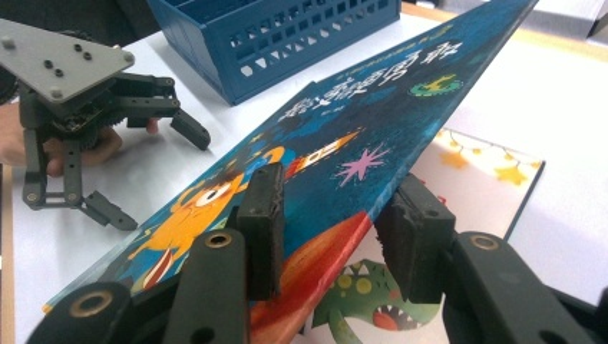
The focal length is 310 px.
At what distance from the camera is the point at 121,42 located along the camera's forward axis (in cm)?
115.6

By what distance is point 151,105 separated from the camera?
27.2cm

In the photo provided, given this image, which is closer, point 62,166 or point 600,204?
point 600,204

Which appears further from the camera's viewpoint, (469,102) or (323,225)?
(469,102)

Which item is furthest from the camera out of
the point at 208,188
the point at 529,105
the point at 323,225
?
the point at 529,105

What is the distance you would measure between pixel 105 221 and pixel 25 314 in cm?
8.0

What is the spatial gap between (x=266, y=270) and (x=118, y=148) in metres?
0.31

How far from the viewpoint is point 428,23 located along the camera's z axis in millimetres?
393

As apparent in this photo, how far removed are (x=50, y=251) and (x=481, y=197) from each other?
33.5 centimetres

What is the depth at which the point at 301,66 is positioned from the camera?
36.8 centimetres

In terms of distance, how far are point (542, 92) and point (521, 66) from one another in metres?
0.04

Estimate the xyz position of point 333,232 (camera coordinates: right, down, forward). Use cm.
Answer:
(0.8, 1.6, 8.3)

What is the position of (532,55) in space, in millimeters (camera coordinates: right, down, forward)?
(230, -117, 310)

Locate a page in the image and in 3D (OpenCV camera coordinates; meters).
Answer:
(465, 172), at (0.120, 0.001, 0.231)

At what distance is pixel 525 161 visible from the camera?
22.7cm

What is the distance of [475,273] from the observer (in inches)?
2.41

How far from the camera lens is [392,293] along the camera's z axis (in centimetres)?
17.6

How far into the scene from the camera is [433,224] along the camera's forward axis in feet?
0.23
